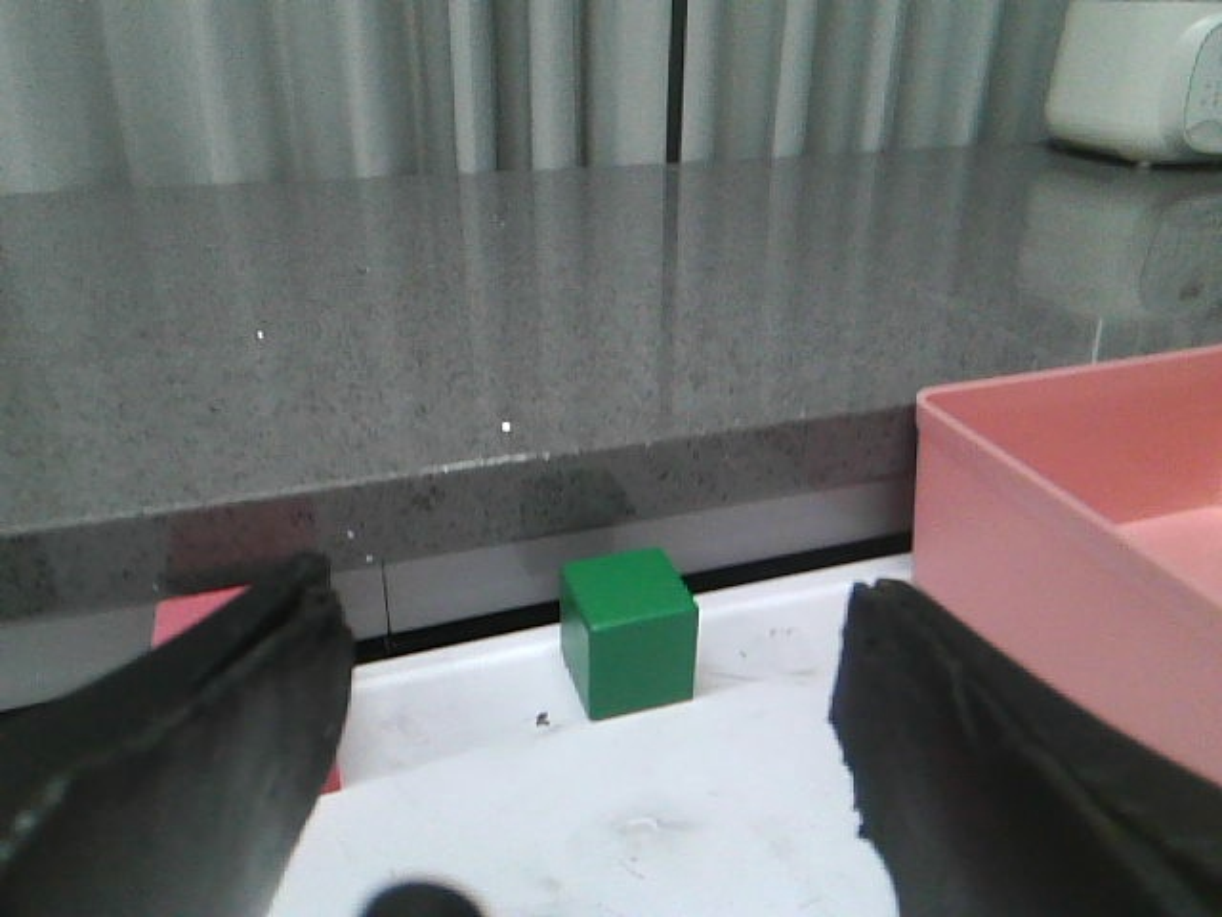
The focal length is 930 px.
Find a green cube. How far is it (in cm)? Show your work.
Pixel: (629, 633)
Edge pixels: (616, 555), (644, 709)
Size in pixels = √((644 − 616)² + (709 − 555)²) = 157 px
Real size ≈ 6.6 cm
Depth = focal length × real size / size in pixels = 930 × 6.6 / 157 = 39.1 cm
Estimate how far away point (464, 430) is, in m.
0.431
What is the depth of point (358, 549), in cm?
40.3
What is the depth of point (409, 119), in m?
0.958
